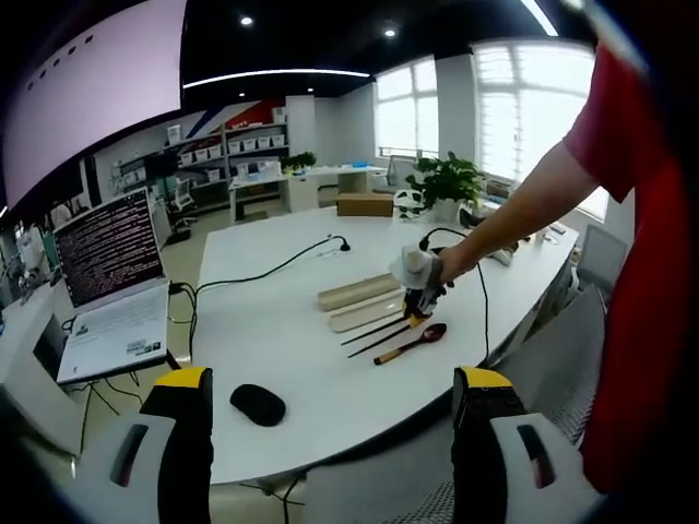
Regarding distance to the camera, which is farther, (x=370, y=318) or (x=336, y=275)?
(x=336, y=275)

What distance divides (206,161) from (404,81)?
4.048 meters

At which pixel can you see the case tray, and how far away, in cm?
(366,313), 54.0 cm

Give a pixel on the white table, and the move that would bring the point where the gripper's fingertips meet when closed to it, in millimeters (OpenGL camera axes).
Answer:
(273, 328), offset (-173, -97, -394)

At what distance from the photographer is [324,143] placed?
490.4 centimetres

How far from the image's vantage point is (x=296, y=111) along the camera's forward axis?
4.235m

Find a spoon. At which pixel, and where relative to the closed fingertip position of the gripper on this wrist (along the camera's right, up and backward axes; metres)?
[410,344], offset (0.131, -0.110, -0.318)

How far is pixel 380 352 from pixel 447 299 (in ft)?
0.796

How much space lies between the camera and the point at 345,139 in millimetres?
4856

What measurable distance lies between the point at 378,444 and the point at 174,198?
4.733 metres

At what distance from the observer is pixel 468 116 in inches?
81.80

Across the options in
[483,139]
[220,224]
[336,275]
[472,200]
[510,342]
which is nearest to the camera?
[510,342]

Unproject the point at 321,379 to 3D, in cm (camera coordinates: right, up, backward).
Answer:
(-4.8, -21.1, -39.3)

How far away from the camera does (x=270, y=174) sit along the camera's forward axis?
2621 millimetres

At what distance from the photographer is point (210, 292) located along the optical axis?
2.159ft

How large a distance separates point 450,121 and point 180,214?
4787 mm

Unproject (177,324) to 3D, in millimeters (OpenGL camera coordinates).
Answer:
(-1425, -492, -1509)

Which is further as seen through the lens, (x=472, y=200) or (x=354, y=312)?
(x=472, y=200)

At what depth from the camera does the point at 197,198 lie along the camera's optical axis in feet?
12.862

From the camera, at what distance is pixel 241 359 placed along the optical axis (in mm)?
433
